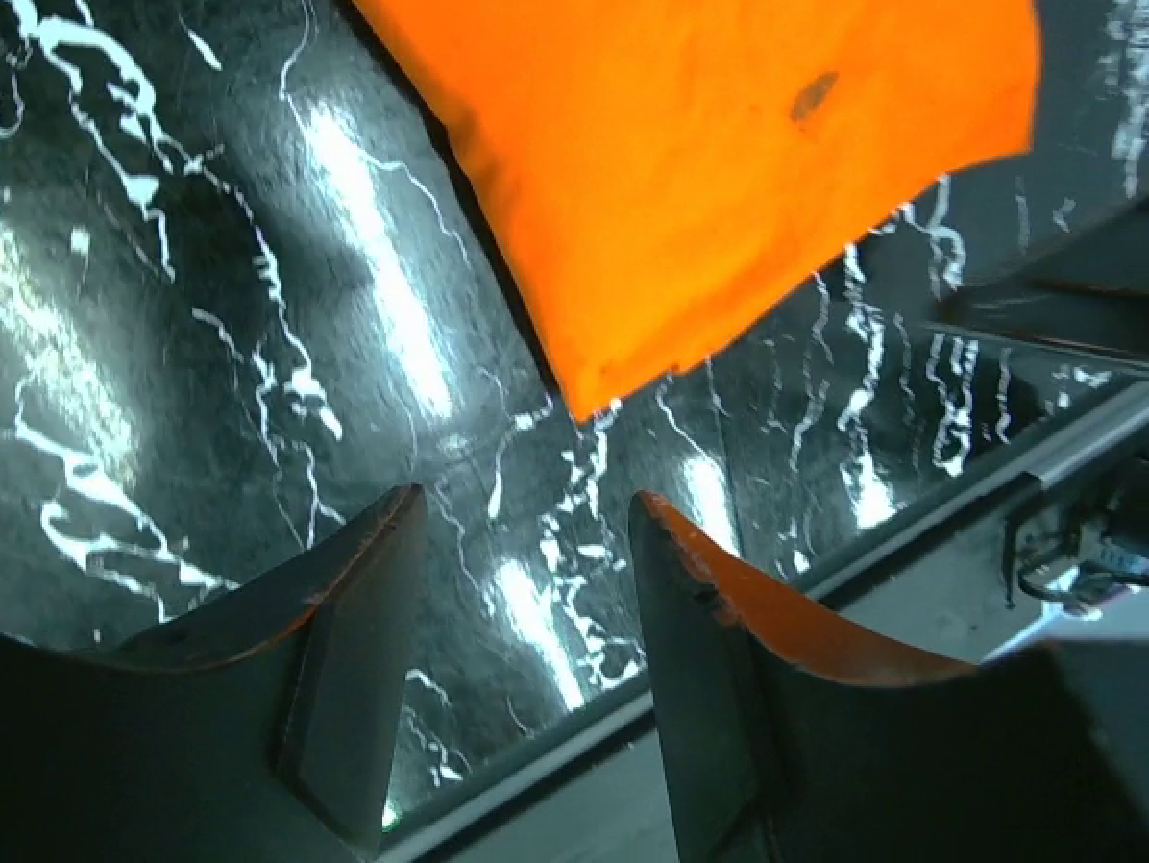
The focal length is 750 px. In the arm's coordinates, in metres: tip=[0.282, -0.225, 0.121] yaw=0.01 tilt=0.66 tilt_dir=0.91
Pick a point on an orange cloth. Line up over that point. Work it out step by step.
Orange cloth: pixel (681, 122)
Spot straight below the gripper: (383, 357)
Error right in the picture ~ 0.085 m
Error up in the picture ~ 0.072 m
Picture right, in the arm's axes = (cos(yaw), sin(yaw)) = (cos(0.01), sin(0.01)) = (1.000, 0.010)
Picture up, in the arm's axes = (-sin(yaw), cos(yaw)) = (-0.010, 1.000)
Move = error right * picture right + error up * picture up = 0.085 * (1.000, 0.010) + 0.072 * (-0.010, 1.000) = (0.084, 0.073) m
Target = tip + move = (0.282, -0.225) + (0.084, 0.073) = (0.366, -0.152) m
Distance to move = sqrt(0.084**2 + 0.073**2) = 0.111 m
Lined up to begin with (within 0.02 m)? 0.111 >= 0.02, so no
